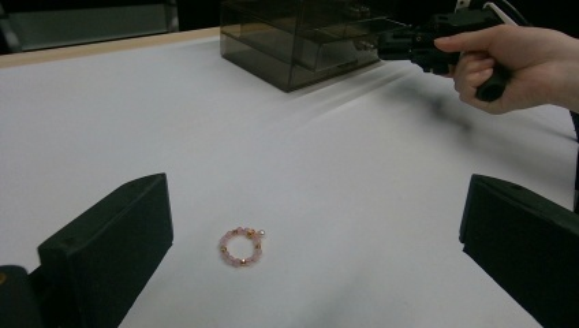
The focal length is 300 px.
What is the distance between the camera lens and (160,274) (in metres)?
0.168

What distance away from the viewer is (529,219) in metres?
0.069

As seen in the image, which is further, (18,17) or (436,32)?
(18,17)

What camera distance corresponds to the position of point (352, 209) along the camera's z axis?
0.750 ft

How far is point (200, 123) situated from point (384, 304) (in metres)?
0.219

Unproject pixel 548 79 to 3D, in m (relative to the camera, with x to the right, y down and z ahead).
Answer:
(0.239, -0.078, 0.272)

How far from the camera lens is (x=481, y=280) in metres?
0.195

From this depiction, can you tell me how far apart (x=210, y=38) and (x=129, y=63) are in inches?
5.77

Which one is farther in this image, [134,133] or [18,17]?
[18,17]

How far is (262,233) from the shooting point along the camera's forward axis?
200 mm

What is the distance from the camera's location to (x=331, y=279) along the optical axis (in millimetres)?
181

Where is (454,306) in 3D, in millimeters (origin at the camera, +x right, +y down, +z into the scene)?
(100, 87, 179)

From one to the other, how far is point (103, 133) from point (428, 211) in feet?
0.926

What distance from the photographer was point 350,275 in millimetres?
185

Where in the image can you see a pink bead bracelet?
(242, 246)

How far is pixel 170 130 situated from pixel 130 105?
0.059 metres

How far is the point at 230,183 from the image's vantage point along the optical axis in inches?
9.10
